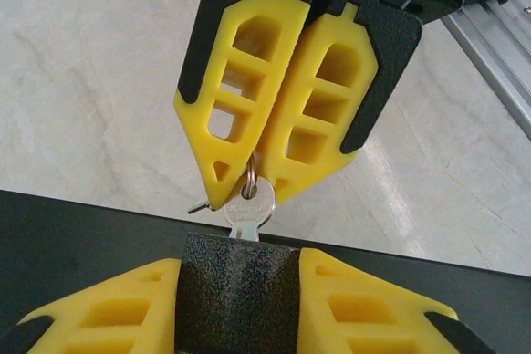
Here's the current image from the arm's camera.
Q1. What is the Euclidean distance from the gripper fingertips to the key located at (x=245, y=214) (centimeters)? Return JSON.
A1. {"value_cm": 1.7}

